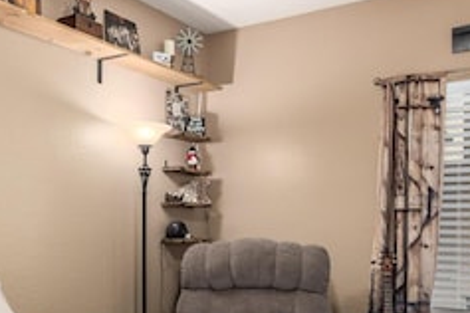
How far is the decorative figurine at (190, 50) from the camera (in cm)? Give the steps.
Endpoints: (193, 28), (182, 71)
Physical span: about 33.5 cm
Span in pixels = sqrt((193 - 182)^2 + (71 - 28)^2) = 44 px
Focal length: about 580 px
Depth = focal length * physical span / span in pixels = 580 * 33.5 / 44 = 441.6 cm
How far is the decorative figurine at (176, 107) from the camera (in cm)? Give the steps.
Endpoints: (174, 87), (178, 132)
Physical span: about 33.5 cm
Span in pixels = sqrt((178 - 174)^2 + (132 - 87)^2) = 45 px
Depth = focal length * physical span / span in pixels = 580 * 33.5 / 45 = 431.8 cm
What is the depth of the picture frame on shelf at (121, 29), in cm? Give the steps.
Endpoints: (103, 10), (140, 52)
Physical span: about 36.5 cm
Span in pixels = sqrt((140 - 103)^2 + (52 - 10)^2) = 56 px
Depth = focal length * physical span / span in pixels = 580 * 36.5 / 56 = 378.0 cm
